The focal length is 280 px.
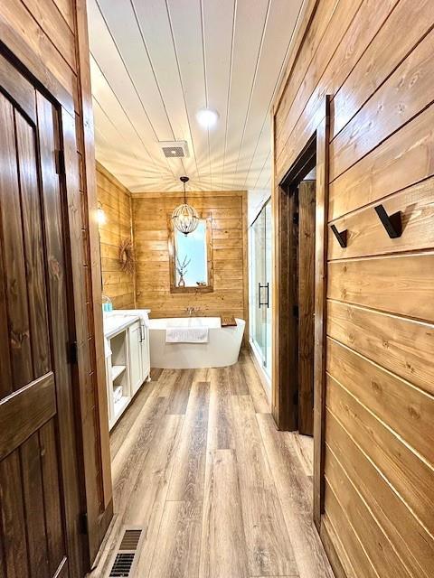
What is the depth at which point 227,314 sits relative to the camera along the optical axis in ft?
15.9

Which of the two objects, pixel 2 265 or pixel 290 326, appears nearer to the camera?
pixel 2 265

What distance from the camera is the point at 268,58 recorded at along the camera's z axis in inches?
68.8

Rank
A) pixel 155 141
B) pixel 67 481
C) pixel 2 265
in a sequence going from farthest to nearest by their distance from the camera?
1. pixel 155 141
2. pixel 67 481
3. pixel 2 265

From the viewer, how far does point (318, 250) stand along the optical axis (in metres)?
1.36

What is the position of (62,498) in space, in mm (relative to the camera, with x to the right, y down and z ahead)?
(-615, 839, 1120)

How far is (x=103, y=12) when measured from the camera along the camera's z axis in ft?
4.69

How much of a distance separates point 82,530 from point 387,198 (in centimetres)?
181

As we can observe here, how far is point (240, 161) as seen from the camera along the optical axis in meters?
3.37

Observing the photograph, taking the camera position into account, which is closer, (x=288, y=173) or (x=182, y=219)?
(x=288, y=173)

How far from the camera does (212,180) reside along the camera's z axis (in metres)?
4.11

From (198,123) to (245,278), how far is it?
9.04 ft

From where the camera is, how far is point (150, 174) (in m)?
3.82

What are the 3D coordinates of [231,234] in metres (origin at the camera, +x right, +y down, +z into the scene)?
(0.25, -0.93, 4.80)

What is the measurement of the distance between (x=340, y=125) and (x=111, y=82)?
1.64m

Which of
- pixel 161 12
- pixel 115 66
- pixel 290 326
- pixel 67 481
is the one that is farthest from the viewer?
pixel 290 326

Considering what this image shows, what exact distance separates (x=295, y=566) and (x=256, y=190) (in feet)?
14.0

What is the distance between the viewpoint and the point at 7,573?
0.84 metres

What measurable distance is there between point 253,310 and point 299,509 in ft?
10.8

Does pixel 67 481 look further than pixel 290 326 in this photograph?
No

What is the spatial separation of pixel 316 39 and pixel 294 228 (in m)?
1.13

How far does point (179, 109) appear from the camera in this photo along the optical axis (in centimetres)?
225

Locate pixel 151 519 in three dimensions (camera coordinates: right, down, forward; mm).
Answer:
(-362, 1274, 1548)
